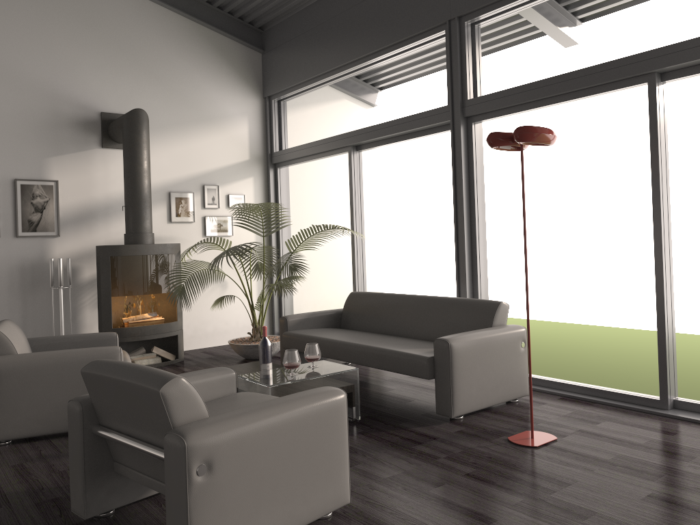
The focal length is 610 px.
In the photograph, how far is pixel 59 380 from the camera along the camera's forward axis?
3.83m

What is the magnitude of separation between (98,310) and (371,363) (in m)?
3.10

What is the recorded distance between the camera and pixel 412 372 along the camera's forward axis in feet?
13.3

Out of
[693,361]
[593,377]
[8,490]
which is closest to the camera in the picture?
[8,490]

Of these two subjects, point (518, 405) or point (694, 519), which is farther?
point (518, 405)

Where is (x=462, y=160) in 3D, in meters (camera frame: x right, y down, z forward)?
(0.96, -0.67, 5.15)

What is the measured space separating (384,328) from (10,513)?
10.3 feet

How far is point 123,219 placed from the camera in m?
6.62

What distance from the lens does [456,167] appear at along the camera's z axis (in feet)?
17.1

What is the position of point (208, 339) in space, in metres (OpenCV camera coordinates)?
(-1.68, 1.19, 7.19)

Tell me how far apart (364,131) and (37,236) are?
11.4ft

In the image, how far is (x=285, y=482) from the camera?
2.37m

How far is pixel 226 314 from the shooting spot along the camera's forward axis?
7.35m

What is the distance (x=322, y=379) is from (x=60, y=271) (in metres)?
3.13

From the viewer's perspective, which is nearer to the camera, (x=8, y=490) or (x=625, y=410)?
(x=8, y=490)

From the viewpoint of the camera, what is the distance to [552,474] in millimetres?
2983

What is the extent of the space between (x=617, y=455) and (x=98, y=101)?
588 cm

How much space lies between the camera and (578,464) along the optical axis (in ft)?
10.2

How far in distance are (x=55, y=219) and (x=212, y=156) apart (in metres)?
1.92

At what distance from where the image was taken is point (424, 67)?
26.2ft

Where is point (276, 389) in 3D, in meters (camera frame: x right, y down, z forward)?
(-0.47, 0.97, 3.88)

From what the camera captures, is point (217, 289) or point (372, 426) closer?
point (372, 426)

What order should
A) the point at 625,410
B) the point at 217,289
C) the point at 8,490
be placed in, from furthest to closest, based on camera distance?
the point at 217,289, the point at 625,410, the point at 8,490
